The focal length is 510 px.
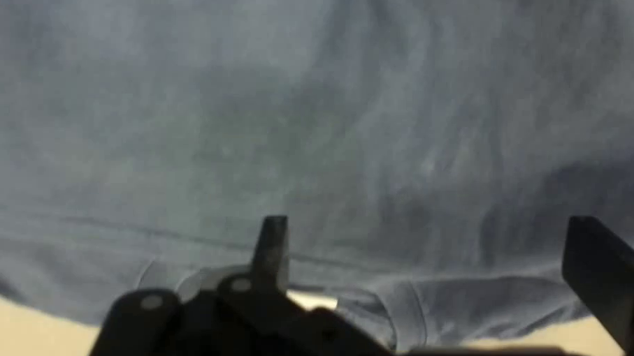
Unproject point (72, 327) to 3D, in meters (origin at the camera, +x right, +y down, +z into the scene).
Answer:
(-0.137, 0.084, 0.292)

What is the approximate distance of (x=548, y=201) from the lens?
256mm

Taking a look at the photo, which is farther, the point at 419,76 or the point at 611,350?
the point at 611,350

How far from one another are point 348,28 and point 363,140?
52 mm

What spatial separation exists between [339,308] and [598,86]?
0.573ft

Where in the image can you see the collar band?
[408,316]

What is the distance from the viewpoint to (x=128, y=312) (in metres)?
0.11

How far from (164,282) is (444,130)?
0.532 ft

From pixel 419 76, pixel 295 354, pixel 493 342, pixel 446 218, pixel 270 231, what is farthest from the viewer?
pixel 493 342

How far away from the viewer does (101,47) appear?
20.2 centimetres

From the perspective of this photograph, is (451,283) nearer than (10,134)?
No

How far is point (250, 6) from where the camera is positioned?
19.8 cm

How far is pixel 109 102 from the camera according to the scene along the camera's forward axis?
215 mm

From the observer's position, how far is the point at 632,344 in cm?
8.9

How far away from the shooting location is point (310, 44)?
20.8 cm

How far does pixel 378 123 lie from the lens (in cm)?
23.0

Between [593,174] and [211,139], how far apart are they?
0.605ft

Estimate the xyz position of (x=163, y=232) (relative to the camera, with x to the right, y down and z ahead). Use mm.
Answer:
(-75, 26, 253)
